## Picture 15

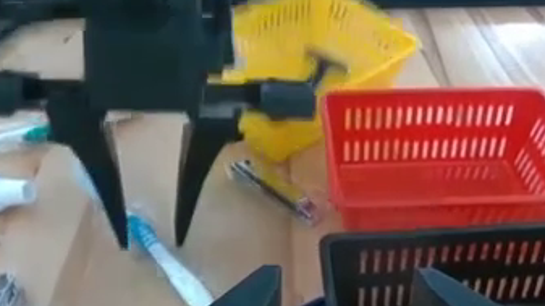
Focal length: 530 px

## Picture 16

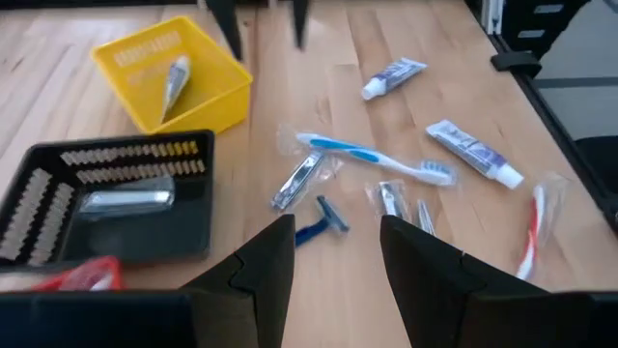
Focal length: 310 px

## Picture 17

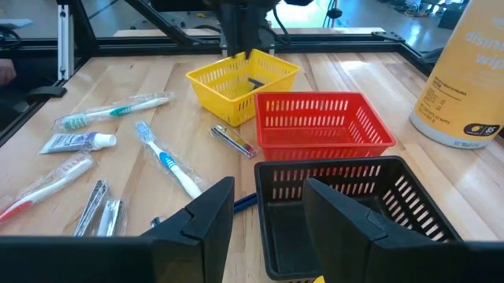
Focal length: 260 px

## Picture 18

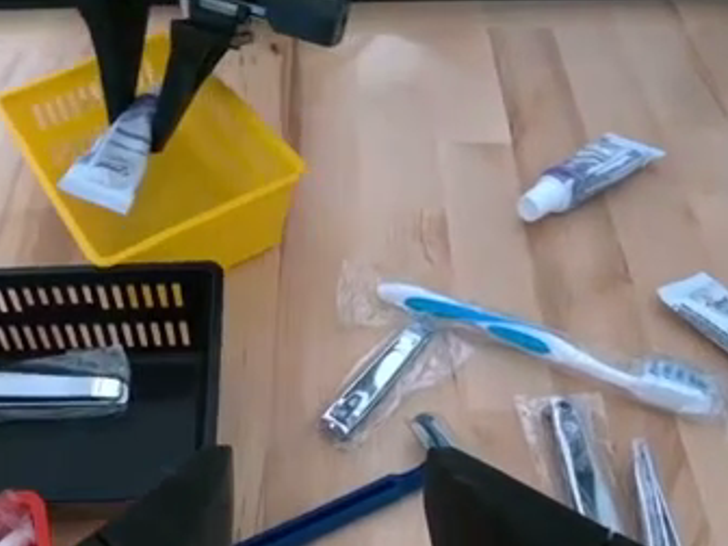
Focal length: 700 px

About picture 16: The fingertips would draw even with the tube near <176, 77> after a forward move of 0.266 meters.
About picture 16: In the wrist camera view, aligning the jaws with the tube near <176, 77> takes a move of 0.162 meters to the left and 0.041 meters up.
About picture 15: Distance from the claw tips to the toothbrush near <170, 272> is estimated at 0.212 meters.
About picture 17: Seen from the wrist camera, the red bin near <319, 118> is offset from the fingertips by 0.090 meters to the right.
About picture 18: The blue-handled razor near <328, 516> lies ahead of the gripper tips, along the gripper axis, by 0.156 meters.
